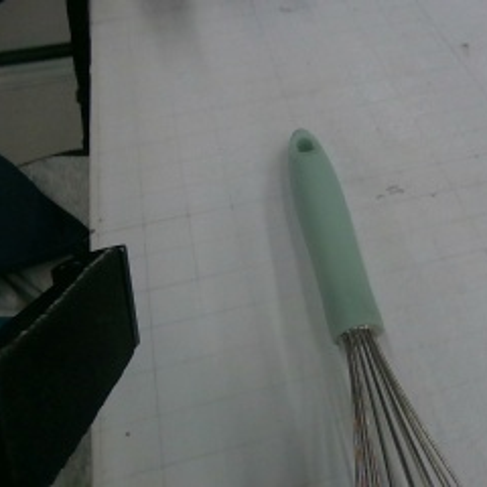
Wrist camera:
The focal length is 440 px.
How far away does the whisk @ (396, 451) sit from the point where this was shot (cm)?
17 centimetres.

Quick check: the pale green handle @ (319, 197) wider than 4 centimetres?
No.

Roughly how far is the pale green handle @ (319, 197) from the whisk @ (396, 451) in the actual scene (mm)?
113 millimetres.

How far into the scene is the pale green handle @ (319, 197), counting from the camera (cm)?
21 centimetres.

